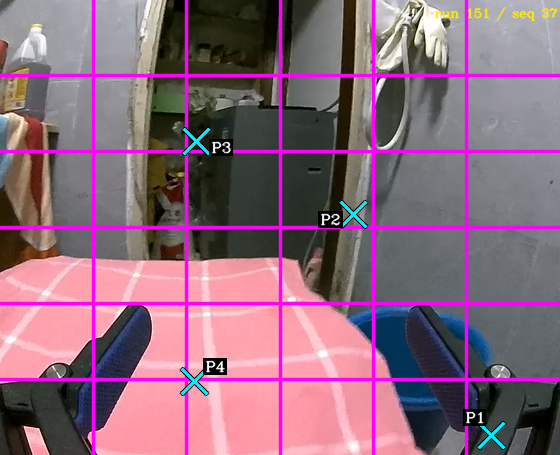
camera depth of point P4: 23cm
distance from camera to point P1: 4cm
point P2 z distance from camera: 105cm
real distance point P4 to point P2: 91cm
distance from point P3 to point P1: 179cm
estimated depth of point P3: 166cm
